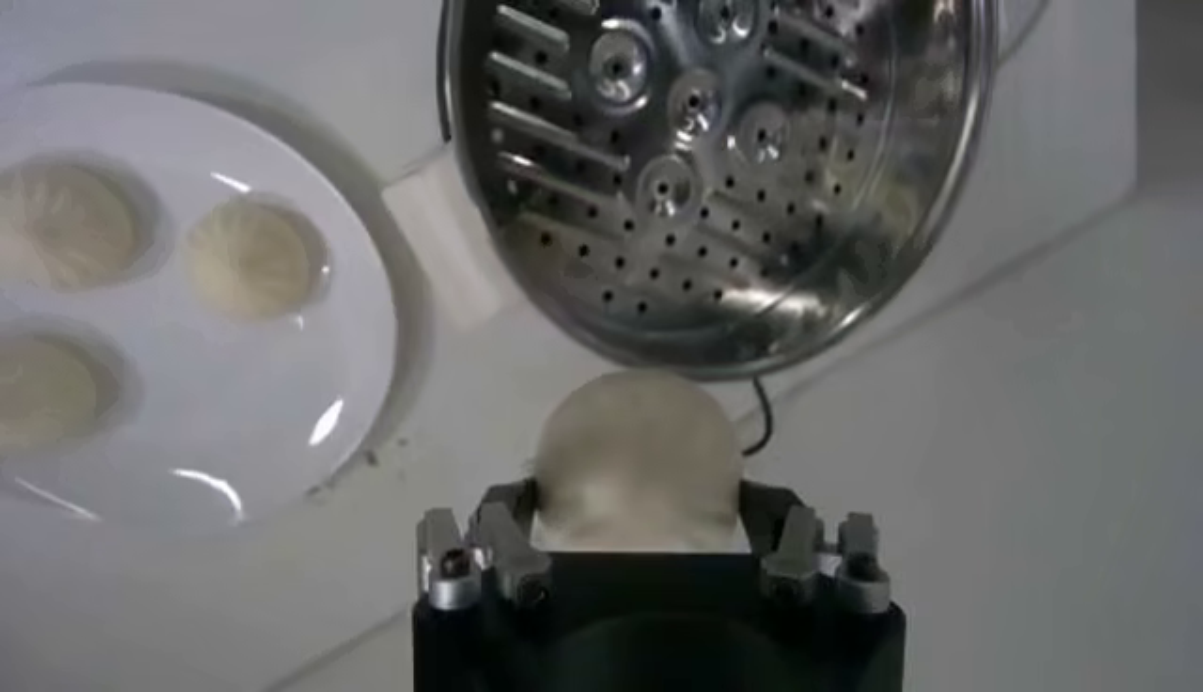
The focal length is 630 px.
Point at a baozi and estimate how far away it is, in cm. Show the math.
Pixel: (636, 461)
Opposite edges: (534, 460), (743, 460)
Span in the image = 743 - 534 = 209 px
Real span ≈ 7.9 cm
Distance from the camera = focal length * real span / span in the image = 630 * 7.9 / 209 = 23.8 cm
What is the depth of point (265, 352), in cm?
46.7
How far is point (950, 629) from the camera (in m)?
0.822
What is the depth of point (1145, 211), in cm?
70.0
